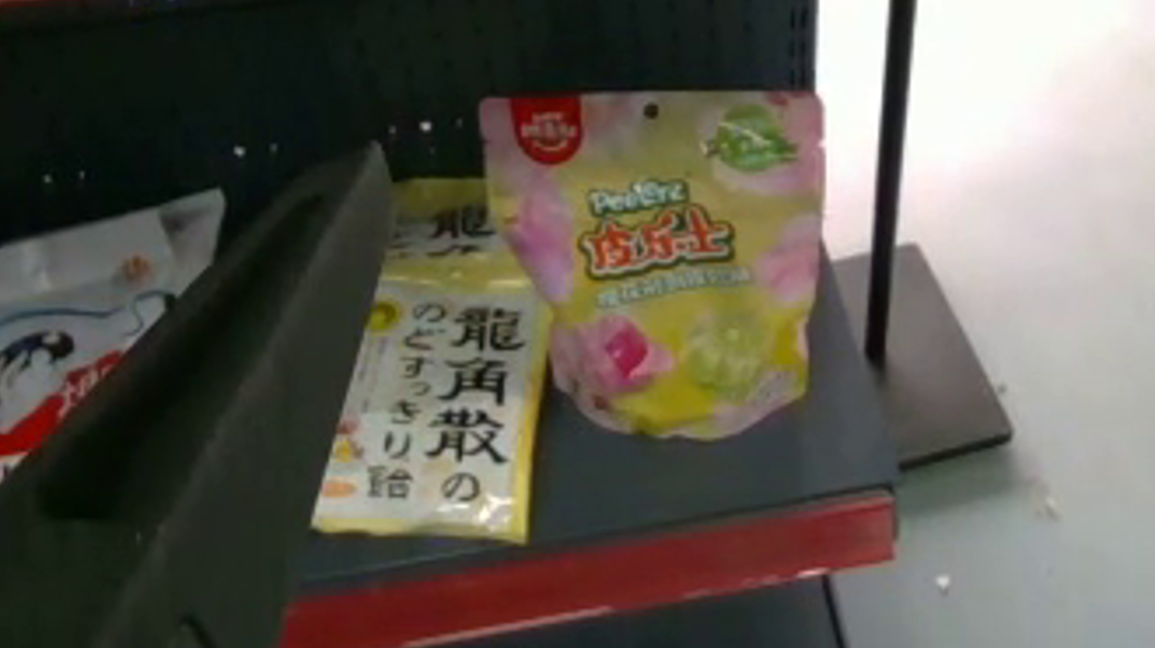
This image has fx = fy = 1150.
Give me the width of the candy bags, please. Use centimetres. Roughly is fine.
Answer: 16 centimetres, roughly.
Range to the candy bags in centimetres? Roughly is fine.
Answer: Roughly 60 centimetres from the viewpoint.
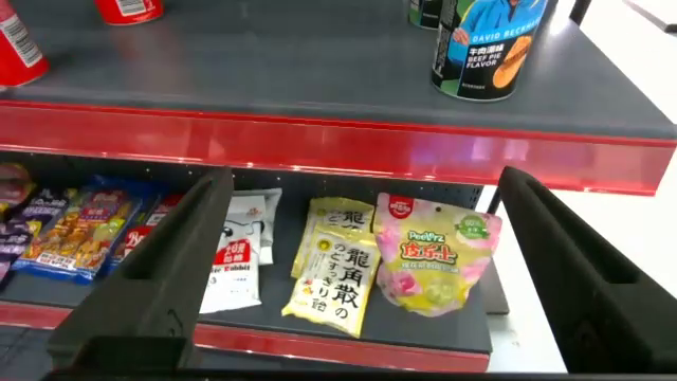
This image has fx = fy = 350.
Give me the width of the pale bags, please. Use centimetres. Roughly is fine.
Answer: 12 centimetres, roughly.
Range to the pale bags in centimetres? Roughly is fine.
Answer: Roughly 62 centimetres from the viewpoint.
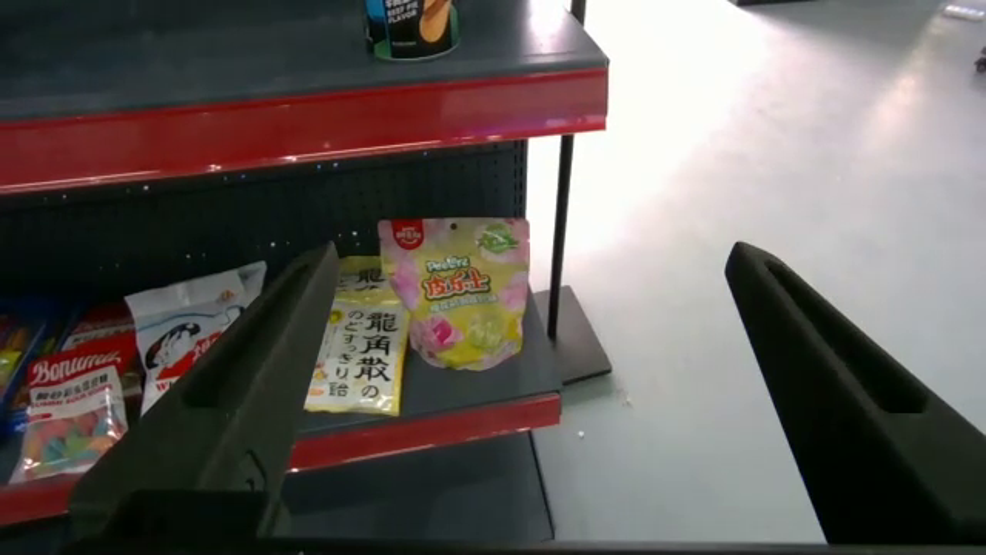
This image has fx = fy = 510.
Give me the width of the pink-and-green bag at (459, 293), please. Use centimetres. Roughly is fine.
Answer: 16 centimetres, roughly.
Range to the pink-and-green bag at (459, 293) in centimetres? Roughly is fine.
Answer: Roughly 60 centimetres from the viewpoint.
